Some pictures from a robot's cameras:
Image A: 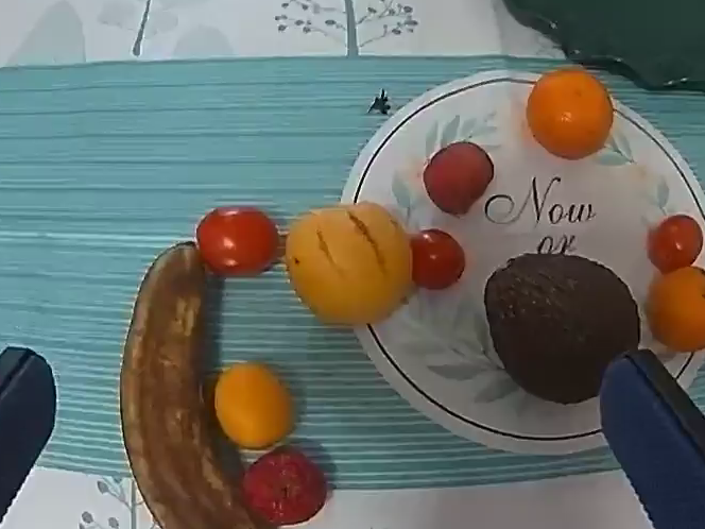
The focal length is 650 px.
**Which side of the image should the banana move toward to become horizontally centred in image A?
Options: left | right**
right

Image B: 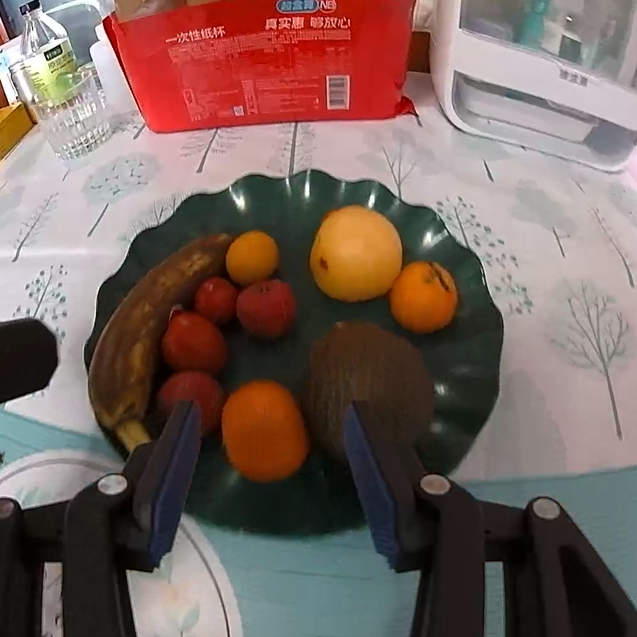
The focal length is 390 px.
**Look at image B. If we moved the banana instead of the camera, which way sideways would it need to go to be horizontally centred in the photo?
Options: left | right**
right

